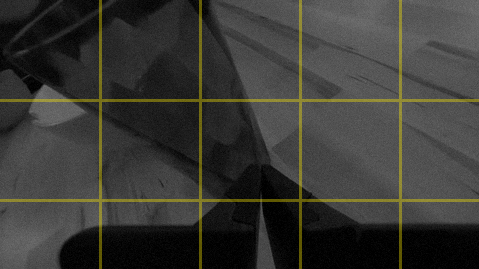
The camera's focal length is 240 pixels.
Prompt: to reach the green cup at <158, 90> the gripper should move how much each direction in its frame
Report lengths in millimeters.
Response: Estimate: 44 mm to the left, 38 mm up and 5 mm forward.

